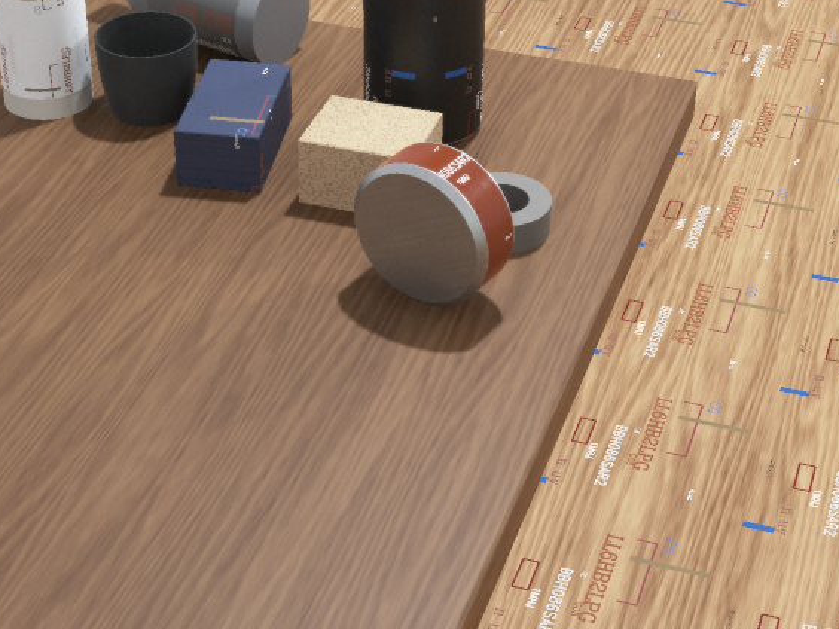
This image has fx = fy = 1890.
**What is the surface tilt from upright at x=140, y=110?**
approximately 11°

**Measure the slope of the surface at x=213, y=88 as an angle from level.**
approximately 0°

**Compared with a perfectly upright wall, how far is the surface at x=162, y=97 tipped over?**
approximately 8°

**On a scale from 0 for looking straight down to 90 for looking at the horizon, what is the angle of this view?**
approximately 55°

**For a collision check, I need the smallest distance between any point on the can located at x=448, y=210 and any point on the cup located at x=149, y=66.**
approximately 0.193 m

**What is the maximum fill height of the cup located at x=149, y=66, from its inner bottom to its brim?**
approximately 0.043 m

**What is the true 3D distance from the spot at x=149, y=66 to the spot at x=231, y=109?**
approximately 0.066 m

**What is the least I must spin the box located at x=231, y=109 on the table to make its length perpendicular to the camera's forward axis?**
approximately 82°

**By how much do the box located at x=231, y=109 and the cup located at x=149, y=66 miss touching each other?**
approximately 0.009 m

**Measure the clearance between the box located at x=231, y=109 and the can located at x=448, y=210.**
approximately 0.097 m

